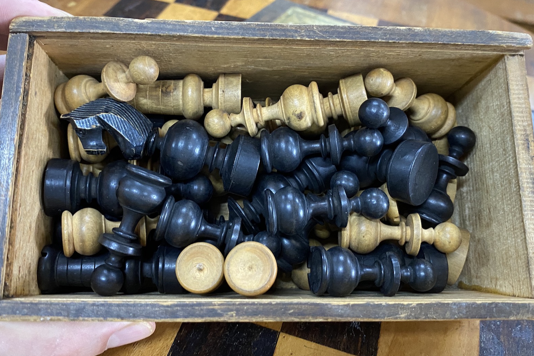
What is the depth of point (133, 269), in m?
0.183
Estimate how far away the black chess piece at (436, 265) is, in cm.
19.4
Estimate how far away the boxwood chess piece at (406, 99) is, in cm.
21.2
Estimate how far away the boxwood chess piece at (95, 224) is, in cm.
18.2
